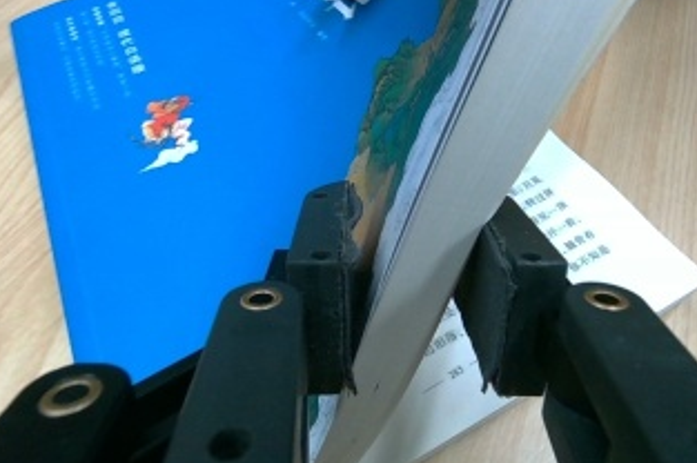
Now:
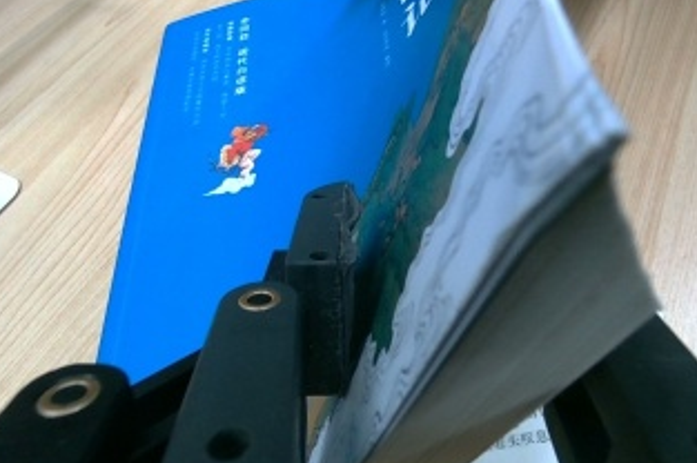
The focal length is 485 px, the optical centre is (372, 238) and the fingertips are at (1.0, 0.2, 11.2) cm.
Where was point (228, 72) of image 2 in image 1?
[114, 54]
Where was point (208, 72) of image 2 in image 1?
[88, 57]
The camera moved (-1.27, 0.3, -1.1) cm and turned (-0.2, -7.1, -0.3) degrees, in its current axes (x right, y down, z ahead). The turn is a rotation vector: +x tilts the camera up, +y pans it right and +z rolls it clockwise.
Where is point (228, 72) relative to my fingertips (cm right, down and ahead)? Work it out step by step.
Same point in image 1: (114, 54)
Lens distortion: small
With the camera's turn undone = (114, 54) rotated by (0.2, 7.1, 0.3) degrees = (187, 61)
Parallax in x = 187 − 228 = -41 px
Pixels from centre = 187 − 372 = -185 px
Depth = (focal length × move right − pixels from centre × move ahead) / parallax = (485 × (-1.27) − (-185) × (-1.1)) / (-41) = (-615.95 − 203.5) / (-41) = -819.45 / (-41) = 20.0 cm
Right of the camera = (x − centre x) × depth / focal length = (228 − 372) × 20.0 / 485 = -5.9 cm
Down from the camera = (y − centre y) × depth / focal length = (72 − 238) × 20.0 / 485 = -6.8 cm
Offset = (right, down, depth) − fingertips = (-5.9, -6.8, 20.0) − (1.0, 0.2, 11.2) = (-6.9, -7.0, 8.8) cm
If I closed now, would that point be between the fingertips? no
